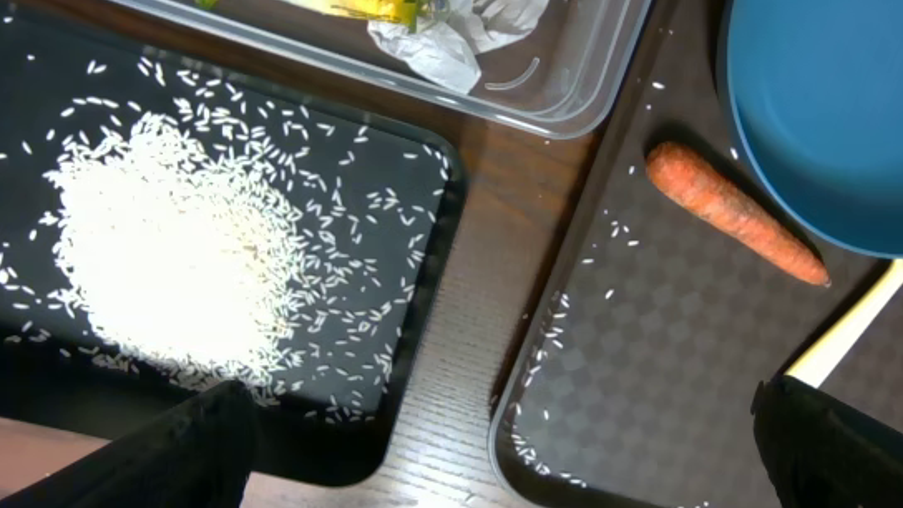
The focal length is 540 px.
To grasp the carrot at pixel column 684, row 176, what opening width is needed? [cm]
2.1 centimeters
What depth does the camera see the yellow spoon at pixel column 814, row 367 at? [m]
0.316 meters
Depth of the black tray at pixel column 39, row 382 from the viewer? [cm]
27.8 centimeters
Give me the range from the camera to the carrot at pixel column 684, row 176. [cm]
27.2 centimeters
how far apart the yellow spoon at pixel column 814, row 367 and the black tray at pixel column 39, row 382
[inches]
16.8 inches
